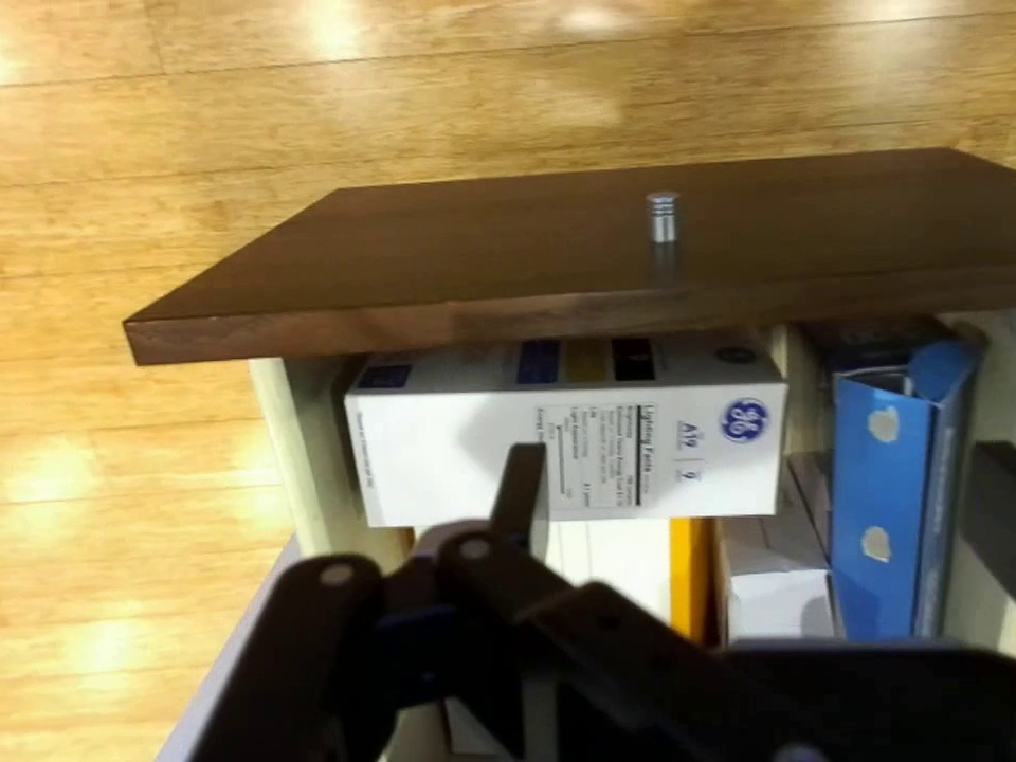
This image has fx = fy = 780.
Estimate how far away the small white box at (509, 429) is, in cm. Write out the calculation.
Real size ~ 17.2 cm
Opposite edges: (350, 435), (782, 421)
Size in the image = sqrt((782 - 350)**2 + (435 - 421)**2) = 432 px
Depth = focal length * real size / size in the image = 780 * 17.2 / 432 = 31.1 cm
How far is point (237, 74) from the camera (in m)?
1.09
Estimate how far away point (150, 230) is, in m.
1.18
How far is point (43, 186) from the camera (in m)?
1.16
